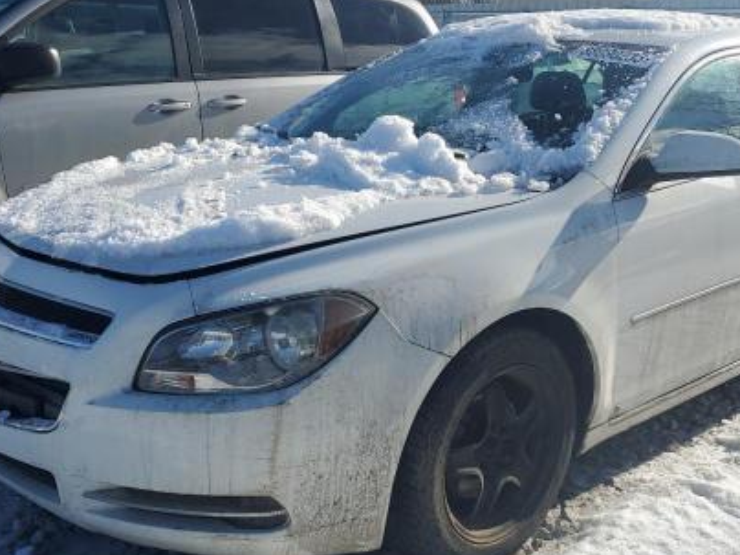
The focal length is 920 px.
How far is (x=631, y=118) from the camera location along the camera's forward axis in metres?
2.93

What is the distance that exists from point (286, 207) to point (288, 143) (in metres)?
1.04

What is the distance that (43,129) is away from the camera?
4.92 metres

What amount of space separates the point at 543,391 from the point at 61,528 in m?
1.52

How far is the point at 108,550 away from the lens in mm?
2759

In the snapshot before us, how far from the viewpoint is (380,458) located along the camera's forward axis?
7.42 feet

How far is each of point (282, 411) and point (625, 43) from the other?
2.03 metres

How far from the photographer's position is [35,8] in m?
4.92

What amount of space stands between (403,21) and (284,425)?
193 inches

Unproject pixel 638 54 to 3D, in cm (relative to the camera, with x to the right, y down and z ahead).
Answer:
(95, -79, 324)

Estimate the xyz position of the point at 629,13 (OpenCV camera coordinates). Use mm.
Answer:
(1072, -1090, 3778)

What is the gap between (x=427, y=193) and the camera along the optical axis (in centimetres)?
266

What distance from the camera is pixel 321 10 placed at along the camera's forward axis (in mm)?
6100

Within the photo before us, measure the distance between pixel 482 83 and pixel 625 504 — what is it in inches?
62.1

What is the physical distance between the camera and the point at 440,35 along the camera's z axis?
393 centimetres

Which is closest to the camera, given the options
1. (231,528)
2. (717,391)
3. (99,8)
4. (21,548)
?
(231,528)

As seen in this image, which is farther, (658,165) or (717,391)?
(717,391)

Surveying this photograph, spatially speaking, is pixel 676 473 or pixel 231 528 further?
pixel 676 473

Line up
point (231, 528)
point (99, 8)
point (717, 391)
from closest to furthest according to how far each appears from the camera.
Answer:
point (231, 528) → point (717, 391) → point (99, 8)

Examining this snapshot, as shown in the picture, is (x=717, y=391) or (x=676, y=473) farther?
(x=717, y=391)

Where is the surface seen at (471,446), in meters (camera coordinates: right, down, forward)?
(0.28, 0.47, 2.54)

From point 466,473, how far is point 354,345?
58 cm

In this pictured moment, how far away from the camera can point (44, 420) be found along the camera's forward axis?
230 centimetres
